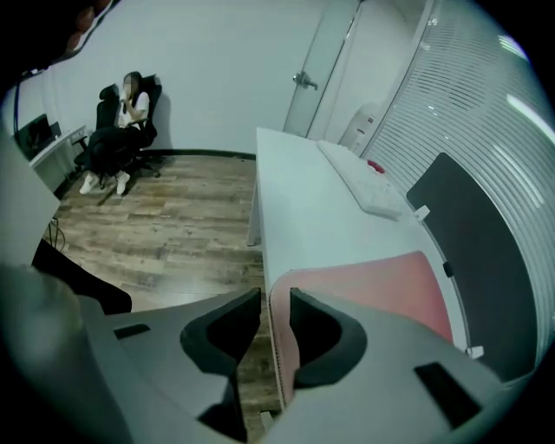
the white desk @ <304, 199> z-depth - 205 millimeters.
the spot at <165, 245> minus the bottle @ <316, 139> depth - Not in the image.
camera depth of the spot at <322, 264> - 138 millimeters.
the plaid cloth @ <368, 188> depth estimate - Not found.
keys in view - No.
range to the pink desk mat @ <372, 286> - 131 millimeters.
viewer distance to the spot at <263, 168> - 234 millimeters.
